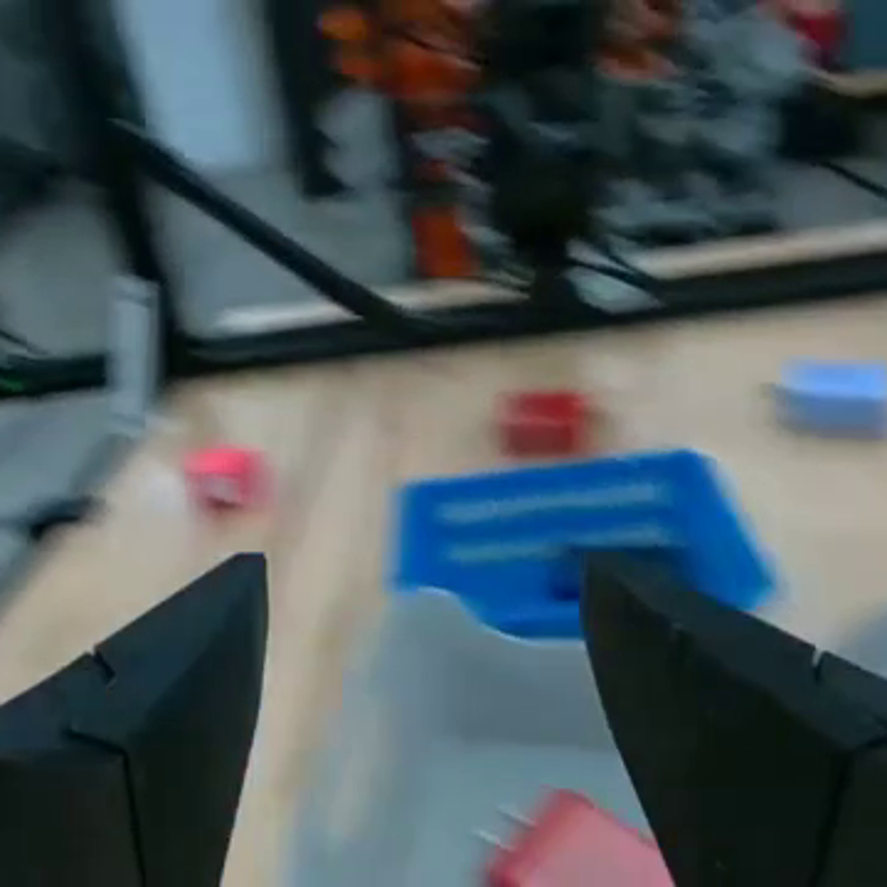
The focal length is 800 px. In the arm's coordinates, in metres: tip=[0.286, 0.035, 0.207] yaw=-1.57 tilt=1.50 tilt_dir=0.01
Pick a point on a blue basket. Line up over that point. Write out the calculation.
Blue basket: pixel (486, 526)
Spot straight below the gripper: below the image
Offset right in the image ≈ 0.033 m
Offset up in the image ≈ 0.266 m
Image right, in the arm's axes = (cos(yaw), sin(yaw)) = (cos(-1.57), sin(-1.57)) = (0.001, -1.000)
Image up, in the arm's axes = (-sin(yaw), cos(yaw)) = (1.000, 0.001)
Move = offset right × image right + offset up × image up = 0.033 × (0.001, -1.000) + 0.266 × (1.000, 0.001) = (0.266, -0.033) m
Goal = tip + move = (0.286, 0.035) + (0.266, -0.033) = (0.552, 0.002) m
Length of the move = √(0.266² + (-0.033)²) = 0.268 m
Lined up already (within 0.02 m)? 0.268 ≥ 0.02, so no
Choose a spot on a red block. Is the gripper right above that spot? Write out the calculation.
Red block: pixel (225, 469)
Spot straight below the gripper: below the image
Offset right in the image ≈ -0.121 m
Offset up in the image ≈ 0.382 m
Image right, in the arm's axes = (cos(yaw), sin(yaw)) = (cos(-1.57), sin(-1.57)) = (0.001, -1.000)
Image up, in the arm's axes = (-sin(yaw), cos(yaw)) = (1.000, 0.001)
Move = offset right × image right + offset up × image up = -0.121 × (0.001, -1.000) + 0.382 × (1.000, 0.001) = (0.382, 0.121) m
Goal = tip + move = (0.286, 0.035) + (0.382, 0.121) = (0.668, 0.156) m
Length of the move = √(0.382² + 0.121²) = 0.401 m
Lined up (within 0.02 m)? 0.401 ≥ 0.02, so no
